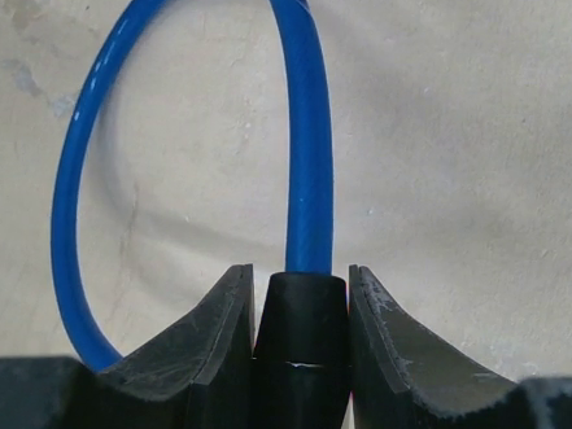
How much further from the camera does the spot at pixel column 532, row 100 appear to be than the spot at pixel column 306, row 163?
About 0.064 meters
I'm checking: the spot at pixel column 362, row 197 further than 0.1 meters from the camera? Answer yes or no.
Yes
Tell me the distance from the viewpoint to the spot at pixel column 42, row 275.
About 0.348 meters
Is distance camera to the spot at pixel column 263, row 411 smaller than 0.2 meters? Answer yes or no.
Yes
What's the distance to the spot at pixel column 65, row 213 from the camera position?
About 0.285 meters
Give an estimate of the distance between the spot at pixel column 42, row 275 and the spot at pixel column 132, row 375.
About 0.300 meters
I want to know how far the spot at pixel column 132, row 375 is from the camera.
About 0.077 meters
I'm wondering how far the spot at pixel column 532, row 100 is from the spot at pixel column 362, row 197.
About 0.082 meters
